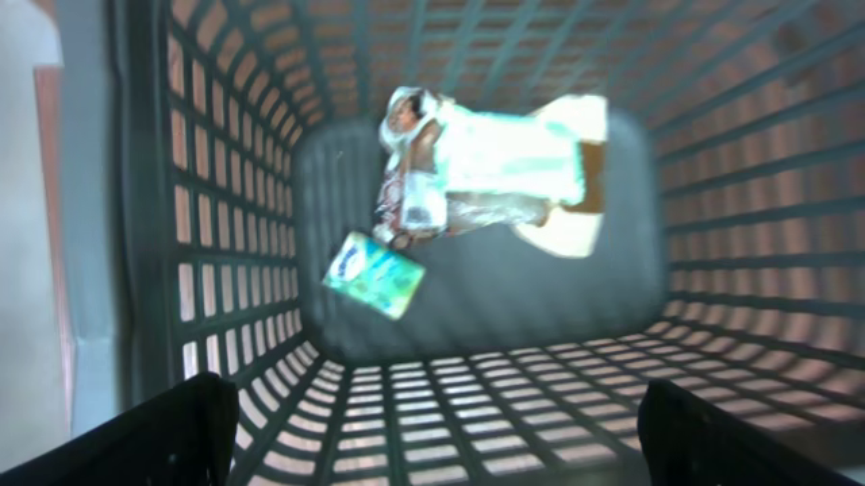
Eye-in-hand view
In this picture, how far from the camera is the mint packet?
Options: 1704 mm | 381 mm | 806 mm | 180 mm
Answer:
381 mm
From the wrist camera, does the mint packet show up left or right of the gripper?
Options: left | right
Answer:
left
